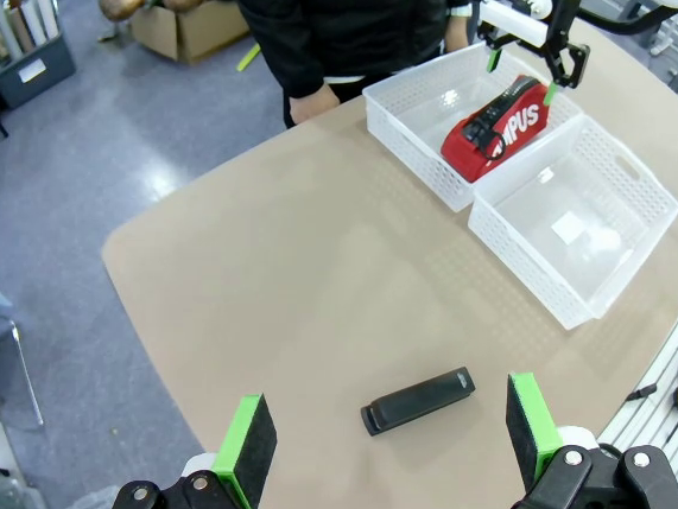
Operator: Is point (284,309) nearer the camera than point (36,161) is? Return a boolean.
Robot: true
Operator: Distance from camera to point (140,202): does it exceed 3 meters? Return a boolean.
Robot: false
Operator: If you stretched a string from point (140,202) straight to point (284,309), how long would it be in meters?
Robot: 1.48 meters
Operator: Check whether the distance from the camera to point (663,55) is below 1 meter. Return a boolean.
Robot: false
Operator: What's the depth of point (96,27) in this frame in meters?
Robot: 2.49 meters
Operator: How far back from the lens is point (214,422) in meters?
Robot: 0.43 meters
